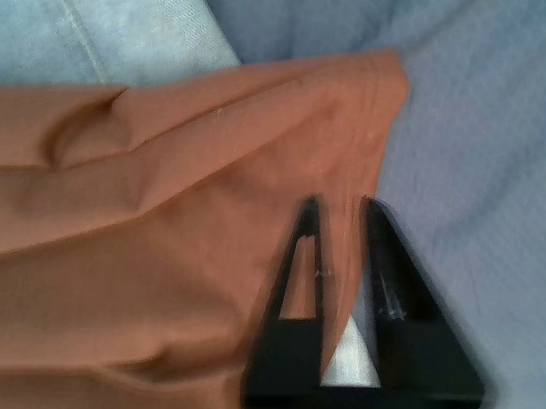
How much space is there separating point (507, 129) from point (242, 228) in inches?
6.07

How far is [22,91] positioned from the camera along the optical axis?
0.170 meters

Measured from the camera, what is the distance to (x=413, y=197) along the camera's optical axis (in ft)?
0.653

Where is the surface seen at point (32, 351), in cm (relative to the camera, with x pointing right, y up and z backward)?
(-12.4, -7.7, -20.2)

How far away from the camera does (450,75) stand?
0.176 meters

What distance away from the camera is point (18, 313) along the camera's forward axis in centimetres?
19.9

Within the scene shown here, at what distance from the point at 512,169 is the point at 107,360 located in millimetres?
251

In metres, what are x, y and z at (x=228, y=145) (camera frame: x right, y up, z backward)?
(-0.019, 0.026, -0.164)

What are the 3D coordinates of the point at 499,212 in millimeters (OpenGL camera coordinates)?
(134, -4, -203)

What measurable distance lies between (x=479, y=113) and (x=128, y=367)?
0.779ft

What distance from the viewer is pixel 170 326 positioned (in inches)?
7.81

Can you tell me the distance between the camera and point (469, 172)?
7.94 inches

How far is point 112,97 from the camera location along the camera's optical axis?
16.9 cm

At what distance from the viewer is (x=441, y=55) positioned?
0.561 ft

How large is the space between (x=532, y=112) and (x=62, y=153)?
23.9 centimetres

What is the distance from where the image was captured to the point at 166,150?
0.557 feet

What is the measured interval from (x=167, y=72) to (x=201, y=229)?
75 mm

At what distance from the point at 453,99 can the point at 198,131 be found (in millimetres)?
130
